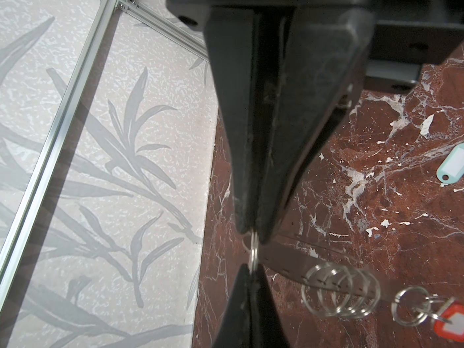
[request] Along the approach vector, what's the offset from the TCP to the white-tagged key at (460,158)? (in cm)
[reply] 16.1 cm
[request] With respect to the gripper, is the white-tagged key at (460,158) located on the left or on the right?
[reply] Right
